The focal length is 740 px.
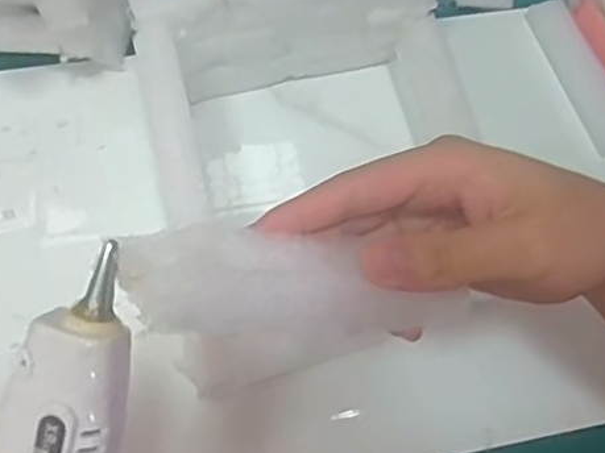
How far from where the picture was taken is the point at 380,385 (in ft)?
1.387

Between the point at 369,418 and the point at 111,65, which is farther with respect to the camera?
the point at 111,65

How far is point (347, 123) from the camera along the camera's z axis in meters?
0.502

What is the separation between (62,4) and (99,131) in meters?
0.090

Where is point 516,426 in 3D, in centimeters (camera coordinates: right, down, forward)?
(12.1, 11.2, 42.1)

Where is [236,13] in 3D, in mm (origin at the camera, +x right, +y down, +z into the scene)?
(-40, -131, 454)

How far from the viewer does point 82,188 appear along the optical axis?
1.586 feet

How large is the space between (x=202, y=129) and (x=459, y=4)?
0.719ft

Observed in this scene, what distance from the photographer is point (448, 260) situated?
0.840ft

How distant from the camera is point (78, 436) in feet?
0.726

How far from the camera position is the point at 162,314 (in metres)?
0.221

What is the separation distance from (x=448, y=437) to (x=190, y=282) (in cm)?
24.6

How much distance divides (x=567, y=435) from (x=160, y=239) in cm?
28.7

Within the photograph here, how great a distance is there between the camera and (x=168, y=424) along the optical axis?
1.343ft

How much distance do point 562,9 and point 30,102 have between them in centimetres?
37.7

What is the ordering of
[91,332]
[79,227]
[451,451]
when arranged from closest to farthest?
[91,332]
[451,451]
[79,227]

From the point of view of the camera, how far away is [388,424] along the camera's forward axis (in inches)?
16.44

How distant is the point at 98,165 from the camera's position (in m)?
0.490

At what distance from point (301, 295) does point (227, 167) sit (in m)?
0.246

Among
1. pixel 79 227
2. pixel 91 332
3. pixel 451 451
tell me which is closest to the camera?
pixel 91 332

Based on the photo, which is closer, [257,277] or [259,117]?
[257,277]

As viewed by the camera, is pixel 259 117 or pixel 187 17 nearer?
pixel 187 17

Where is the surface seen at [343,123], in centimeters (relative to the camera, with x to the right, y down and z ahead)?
(2.8, -7.0, 50.3)
